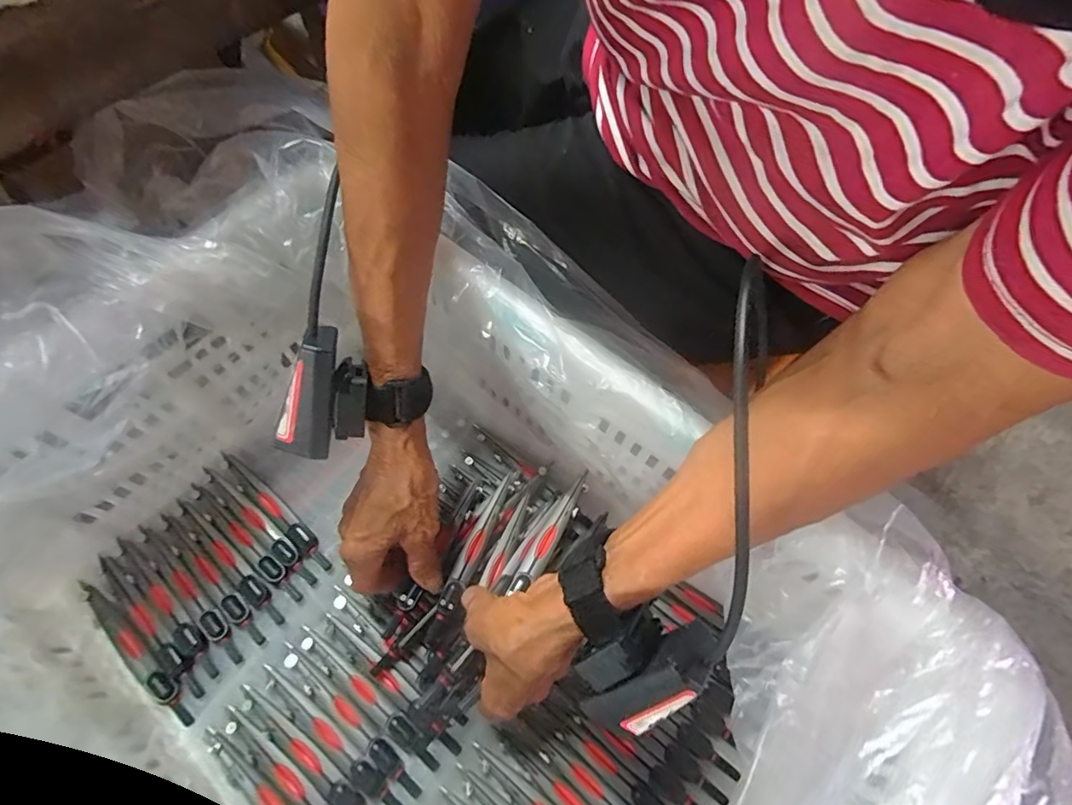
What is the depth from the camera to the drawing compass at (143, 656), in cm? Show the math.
Opposite edges: (83, 585), (190, 725)
Physical size across the line of sight ~ 12.1 cm
Size in pixels = sqrt((190 - 83)**2 + (725 - 585)**2) = 176 px
Focal length ~ 510 px
Distance from the camera = focal length * physical size / size in pixels = 510 * 12.1 / 176 = 35.1 cm
